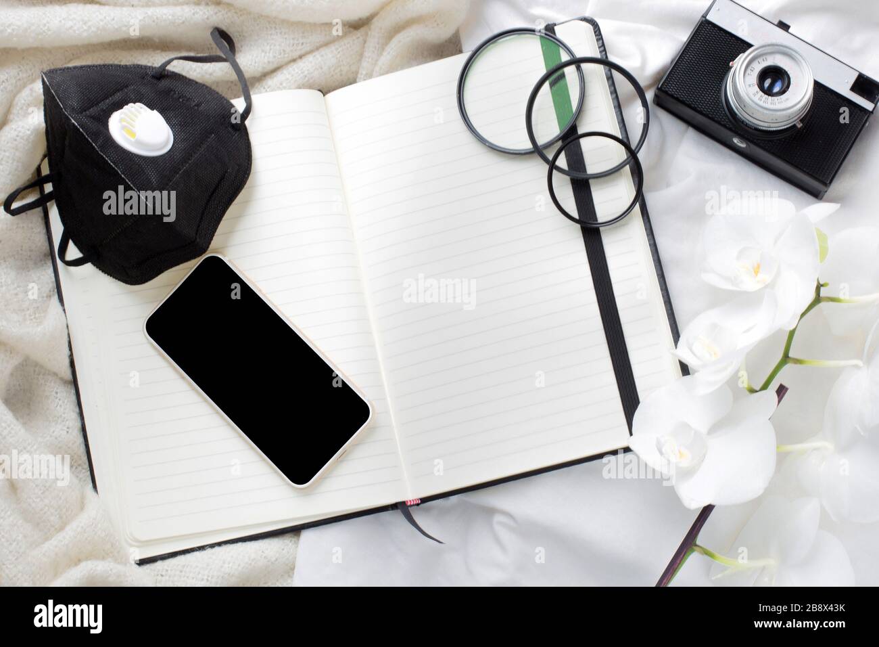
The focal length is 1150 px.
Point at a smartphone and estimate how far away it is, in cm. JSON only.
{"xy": [257, 371], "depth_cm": 67.3}
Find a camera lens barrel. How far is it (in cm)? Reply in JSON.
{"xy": [770, 87], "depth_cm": 66.2}
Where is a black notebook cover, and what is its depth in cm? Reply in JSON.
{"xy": [437, 497], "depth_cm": 67.0}
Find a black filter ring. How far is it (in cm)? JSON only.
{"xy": [533, 140], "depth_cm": 66.8}
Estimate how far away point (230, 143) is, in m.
0.666
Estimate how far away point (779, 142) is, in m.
0.675
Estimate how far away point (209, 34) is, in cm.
70.8
